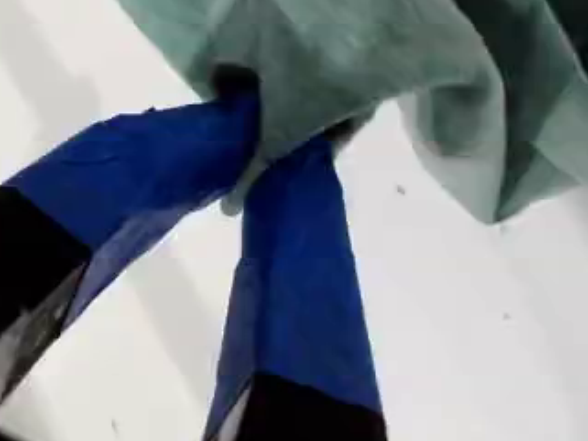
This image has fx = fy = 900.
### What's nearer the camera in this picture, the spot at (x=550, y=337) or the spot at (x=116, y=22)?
spot at (x=550, y=337)

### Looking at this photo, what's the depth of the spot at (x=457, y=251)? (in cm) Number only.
29.3

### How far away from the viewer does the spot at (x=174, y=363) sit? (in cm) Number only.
40.0

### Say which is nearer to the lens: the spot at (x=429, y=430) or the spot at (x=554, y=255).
spot at (x=554, y=255)

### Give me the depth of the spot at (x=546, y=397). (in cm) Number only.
28.6

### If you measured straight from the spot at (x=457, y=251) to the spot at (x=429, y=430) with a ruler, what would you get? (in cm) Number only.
6.9

